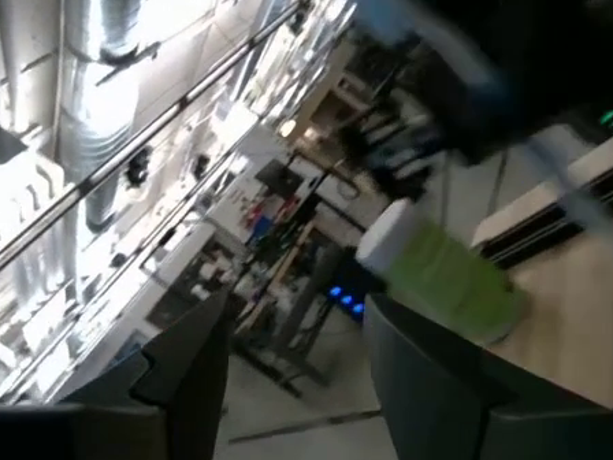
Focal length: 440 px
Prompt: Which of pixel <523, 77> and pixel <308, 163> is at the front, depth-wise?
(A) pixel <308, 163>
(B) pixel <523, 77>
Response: B

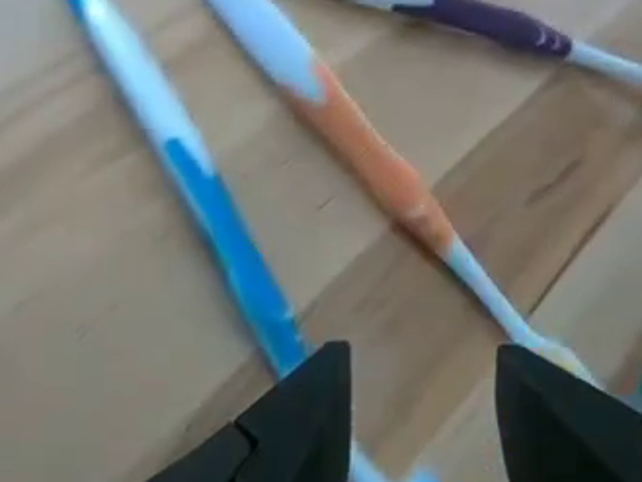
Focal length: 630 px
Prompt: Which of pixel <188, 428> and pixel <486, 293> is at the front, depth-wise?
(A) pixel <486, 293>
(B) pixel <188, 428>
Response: B

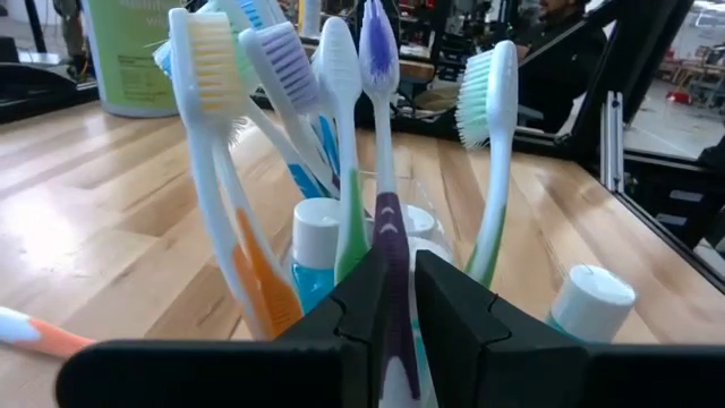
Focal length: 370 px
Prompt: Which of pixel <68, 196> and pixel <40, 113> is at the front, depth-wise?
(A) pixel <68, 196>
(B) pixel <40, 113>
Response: A

